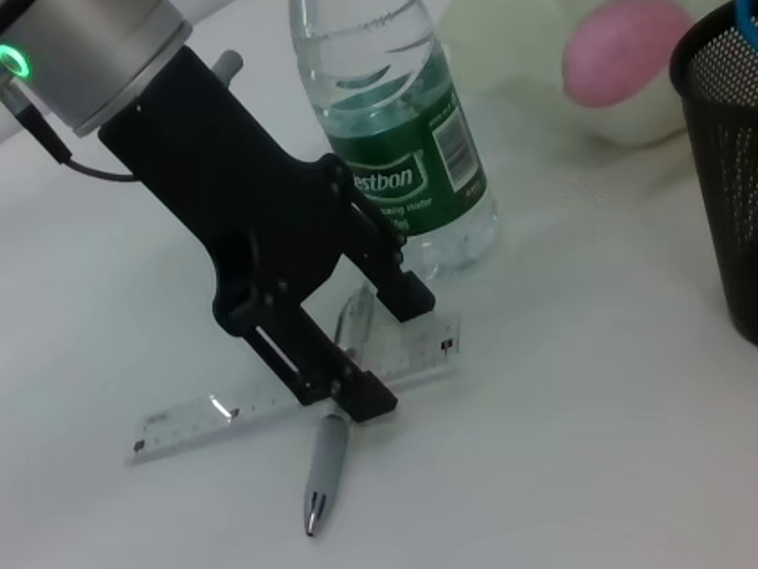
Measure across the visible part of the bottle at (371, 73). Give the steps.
Real span ≈ 5.9 cm
Opposite edges: (306, 97), (442, 49)
Span in pixels = √((442 − 306)² + (97 − 49)²) = 144 px
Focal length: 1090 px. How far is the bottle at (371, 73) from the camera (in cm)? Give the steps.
Distance from the camera = focal length × real span ÷ span in pixels = 1090 × 5.9 ÷ 144 = 44.7 cm
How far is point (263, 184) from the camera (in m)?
0.38
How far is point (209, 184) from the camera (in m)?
0.37
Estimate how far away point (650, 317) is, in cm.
42.0
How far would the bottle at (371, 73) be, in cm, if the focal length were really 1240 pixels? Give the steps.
Distance from the camera = focal length × real span ÷ span in pixels = 1240 × 5.9 ÷ 144 = 50.8 cm
